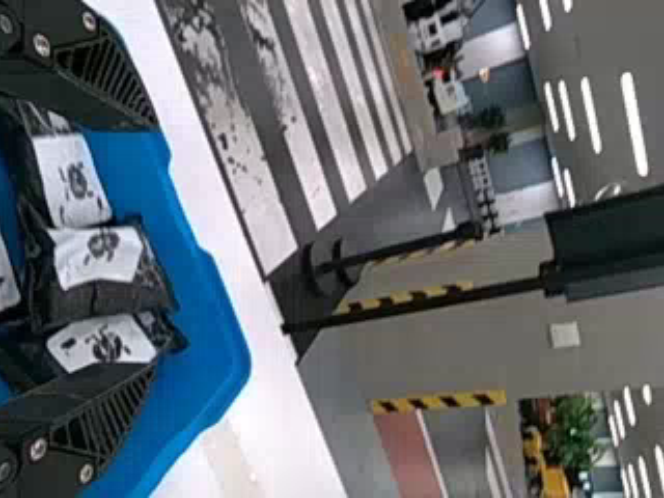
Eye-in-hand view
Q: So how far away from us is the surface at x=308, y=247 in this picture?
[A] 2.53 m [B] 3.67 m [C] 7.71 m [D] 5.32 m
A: A
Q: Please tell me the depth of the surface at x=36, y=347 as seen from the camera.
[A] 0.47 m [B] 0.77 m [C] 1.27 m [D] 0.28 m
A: D
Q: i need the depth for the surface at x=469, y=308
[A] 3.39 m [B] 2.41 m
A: B
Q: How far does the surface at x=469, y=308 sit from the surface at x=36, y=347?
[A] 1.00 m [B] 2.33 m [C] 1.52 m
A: B
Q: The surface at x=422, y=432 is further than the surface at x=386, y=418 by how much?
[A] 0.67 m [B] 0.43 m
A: A
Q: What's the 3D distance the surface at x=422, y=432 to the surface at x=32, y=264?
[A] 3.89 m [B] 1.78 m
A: A
